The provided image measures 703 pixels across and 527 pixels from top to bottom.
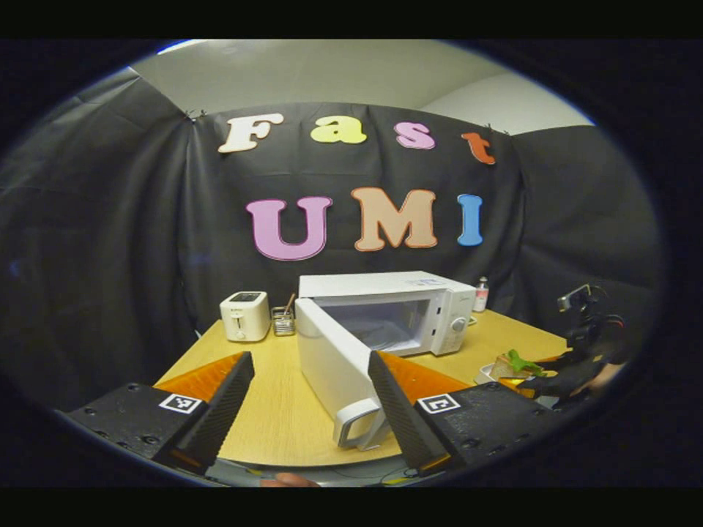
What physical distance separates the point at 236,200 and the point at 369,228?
0.51 metres

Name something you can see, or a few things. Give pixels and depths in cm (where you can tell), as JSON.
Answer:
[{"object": "white microwave", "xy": [401, 307]}, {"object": "door handle", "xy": [357, 428]}, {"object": "small utensil holder", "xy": [284, 320], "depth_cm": 73.0}, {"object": "white toaster", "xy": [244, 315], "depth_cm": 61.4}]

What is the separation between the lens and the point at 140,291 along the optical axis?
0.53 m

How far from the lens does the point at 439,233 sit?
0.88 m

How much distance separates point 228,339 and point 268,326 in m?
0.15

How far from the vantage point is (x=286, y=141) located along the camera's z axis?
2.484 ft

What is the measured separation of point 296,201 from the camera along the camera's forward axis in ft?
2.63

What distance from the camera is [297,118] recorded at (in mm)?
746

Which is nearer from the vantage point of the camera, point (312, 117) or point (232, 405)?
point (232, 405)

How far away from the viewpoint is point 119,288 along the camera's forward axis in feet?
1.43

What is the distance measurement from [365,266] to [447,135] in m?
0.76

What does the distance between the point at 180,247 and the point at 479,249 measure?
123.8cm

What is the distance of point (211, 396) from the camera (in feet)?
0.23

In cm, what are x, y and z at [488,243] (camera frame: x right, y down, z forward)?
(59.8, -10.0, 88.4)

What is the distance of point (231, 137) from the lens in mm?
717

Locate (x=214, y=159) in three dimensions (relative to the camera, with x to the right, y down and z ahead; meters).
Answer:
(-0.520, -0.478, 0.724)

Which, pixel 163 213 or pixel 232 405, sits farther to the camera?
pixel 163 213

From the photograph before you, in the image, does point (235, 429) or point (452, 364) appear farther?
point (452, 364)
